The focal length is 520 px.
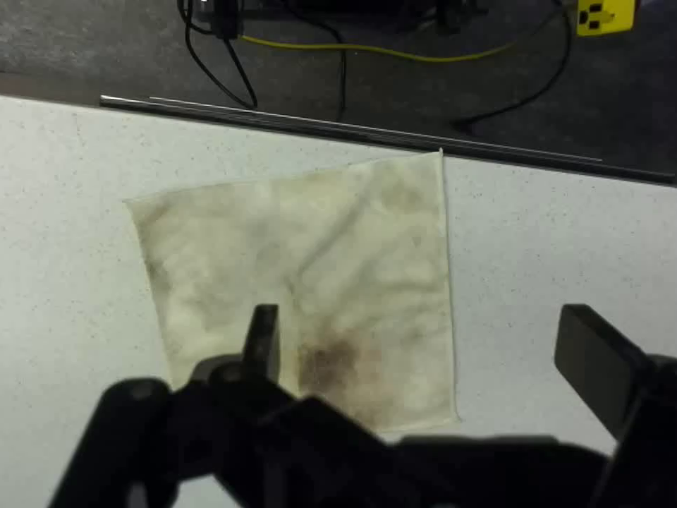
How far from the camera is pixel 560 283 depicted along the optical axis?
515mm

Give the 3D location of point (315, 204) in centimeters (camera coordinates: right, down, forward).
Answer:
(-2.2, -4.5, 47.8)

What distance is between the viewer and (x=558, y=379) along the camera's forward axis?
0.547 m

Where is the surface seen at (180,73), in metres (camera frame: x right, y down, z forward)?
(-0.401, -0.456, 1.293)

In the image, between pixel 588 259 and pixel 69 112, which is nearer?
pixel 69 112

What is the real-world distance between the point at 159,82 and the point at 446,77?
72.7 cm

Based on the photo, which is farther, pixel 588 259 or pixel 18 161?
pixel 588 259

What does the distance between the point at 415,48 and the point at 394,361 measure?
98.0 centimetres

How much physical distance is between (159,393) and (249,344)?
2.9 centimetres

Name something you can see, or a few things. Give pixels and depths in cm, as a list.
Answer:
- towel (314, 247): 48.9 cm

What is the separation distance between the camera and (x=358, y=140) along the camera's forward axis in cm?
46.9

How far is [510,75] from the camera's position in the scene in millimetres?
1318

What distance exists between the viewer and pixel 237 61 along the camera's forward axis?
127.7 centimetres

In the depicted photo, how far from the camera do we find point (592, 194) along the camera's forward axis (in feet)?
1.607

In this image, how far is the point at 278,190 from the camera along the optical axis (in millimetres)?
474

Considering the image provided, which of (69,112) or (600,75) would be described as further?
(600,75)

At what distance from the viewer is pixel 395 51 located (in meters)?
1.281

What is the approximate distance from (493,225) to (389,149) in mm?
124
